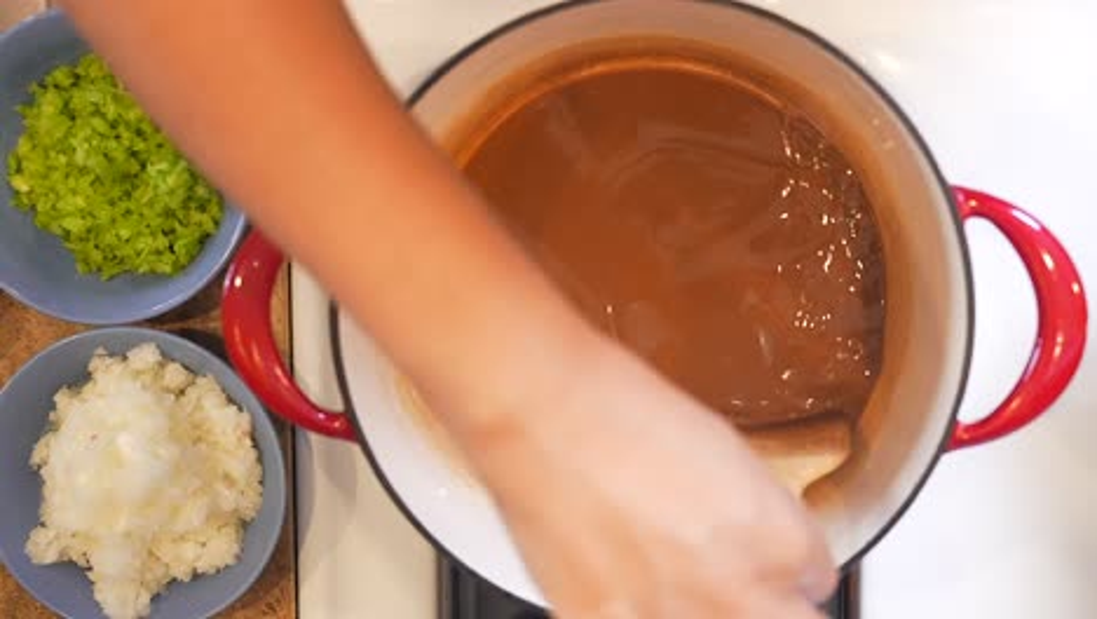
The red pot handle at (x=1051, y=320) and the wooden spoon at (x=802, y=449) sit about 5.6in from each other.
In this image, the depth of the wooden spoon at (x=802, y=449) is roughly 38.9in.
